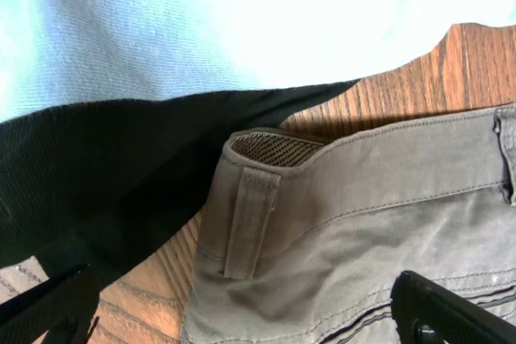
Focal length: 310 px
1. Does the TCP fall short of the waistband after 1.5 in along its heading?
yes
2. How far should the hand move laterally to line up with the cloth at pixel 419,197?
3.3 in right, approximately.
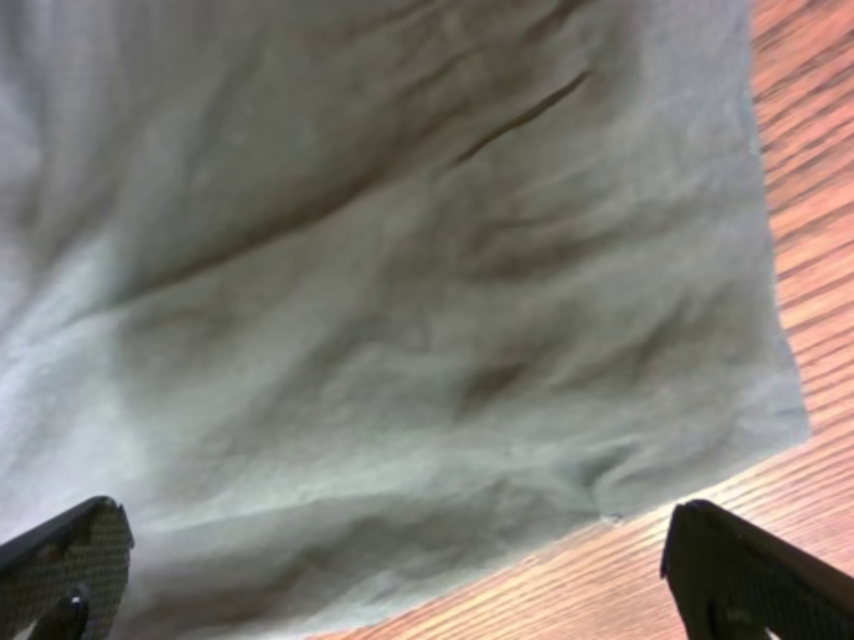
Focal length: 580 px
3. Does the TCP fall short of the cloth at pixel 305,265 after 4 in along its heading?
no
4. How far should the hand move laterally to line up with the cloth?
0.8 in left, approximately.
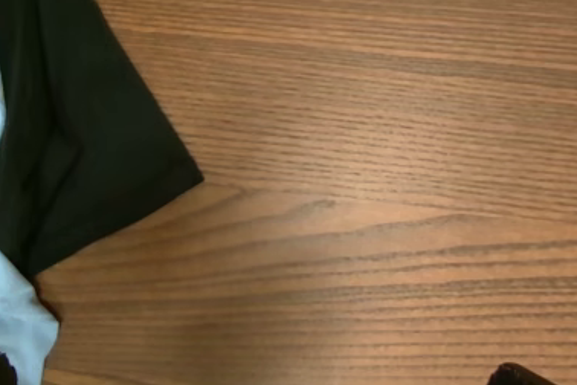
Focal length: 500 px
5. Does the TCP fall short of the cloth at pixel 93,165 after 15 in along its heading?
no
6. How far should the hand move laterally to line up with the cloth at pixel 93,165?
3.8 in left, approximately.
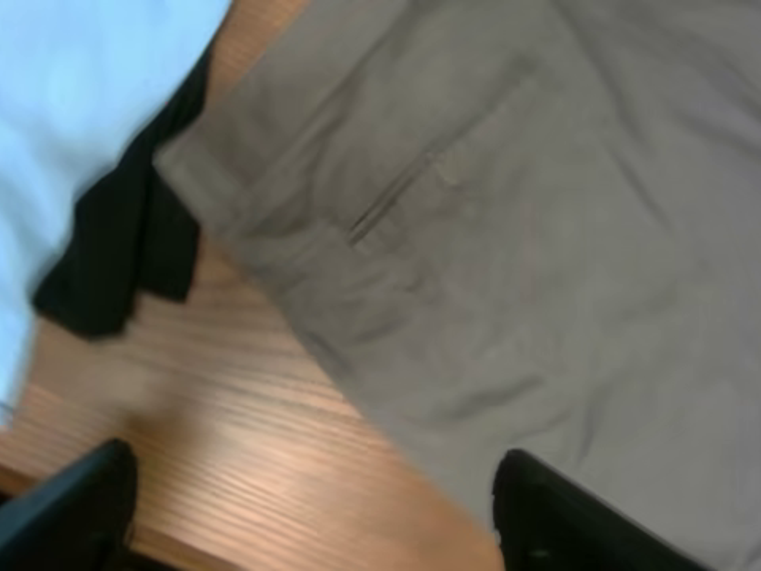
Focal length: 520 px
7. Does the TCP fall short of the cloth at pixel 501,180 after 5.1 in along its heading?
yes
8. How far should the hand move laterally to line up with the cloth at pixel 501,180?
3.9 in right, approximately.
